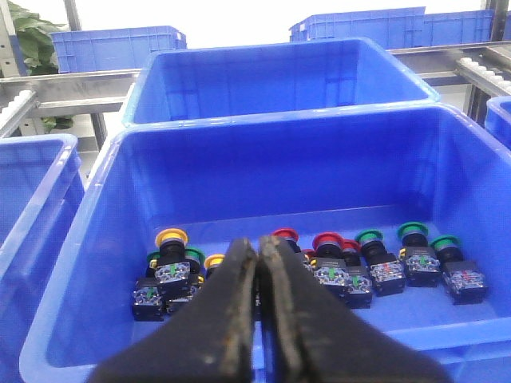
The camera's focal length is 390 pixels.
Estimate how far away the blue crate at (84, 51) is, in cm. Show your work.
True size ≈ 51.0 cm
Edges: (56, 52), (186, 44)
Apparent size = sqrt((186 - 56)^2 + (52 - 44)^2) = 130 px
Depth = focal length * true size / apparent size = 390 * 51.0 / 130 = 153.0 cm
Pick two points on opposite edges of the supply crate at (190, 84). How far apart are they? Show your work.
True size ≈ 42.9 cm
Edges: (132, 91), (405, 66)
Apparent size = sqrt((405 - 132)^2 + (91 - 66)^2) = 274 px
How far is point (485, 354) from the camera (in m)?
0.253
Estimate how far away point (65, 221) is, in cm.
40.7
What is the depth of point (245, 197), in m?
0.549
